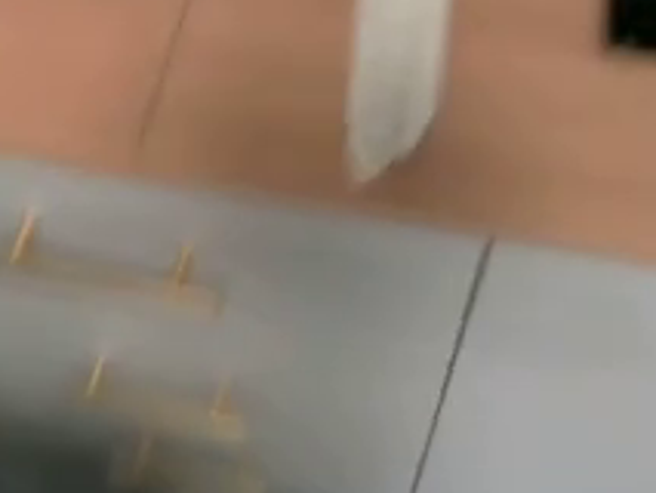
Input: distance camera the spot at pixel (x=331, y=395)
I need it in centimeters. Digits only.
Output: 67.0
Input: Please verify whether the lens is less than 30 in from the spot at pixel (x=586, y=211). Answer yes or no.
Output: Yes
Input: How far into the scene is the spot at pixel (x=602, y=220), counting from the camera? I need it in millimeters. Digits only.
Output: 396
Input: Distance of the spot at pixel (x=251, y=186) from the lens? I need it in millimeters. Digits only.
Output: 404
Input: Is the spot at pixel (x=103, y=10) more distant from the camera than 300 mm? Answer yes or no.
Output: Yes
